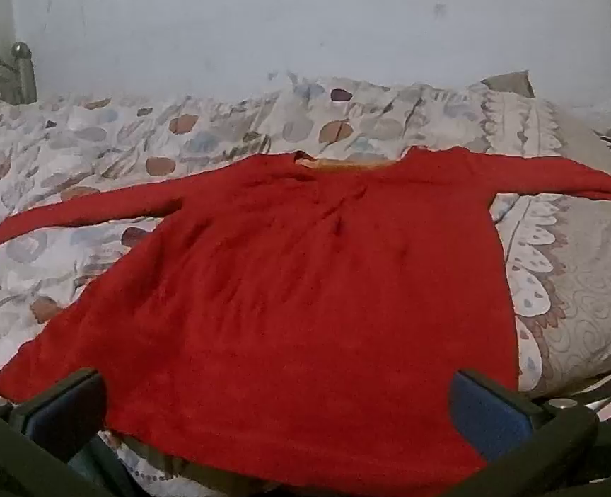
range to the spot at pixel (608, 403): 0.286 metres
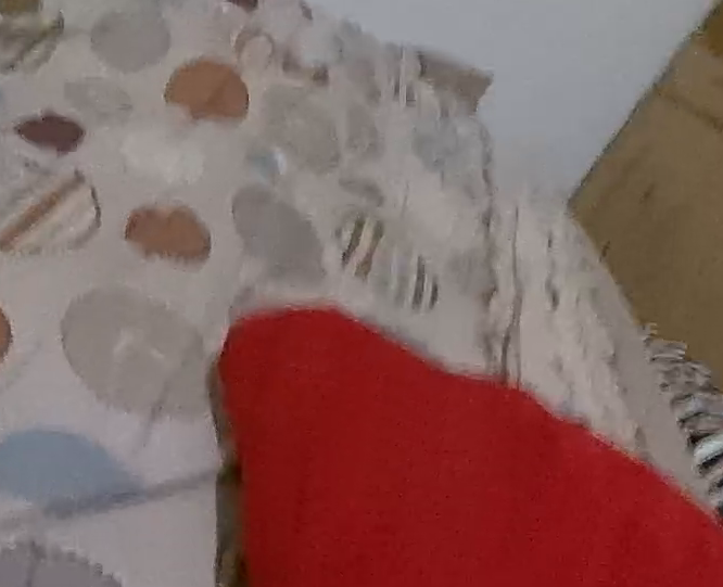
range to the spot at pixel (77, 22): 0.512 metres
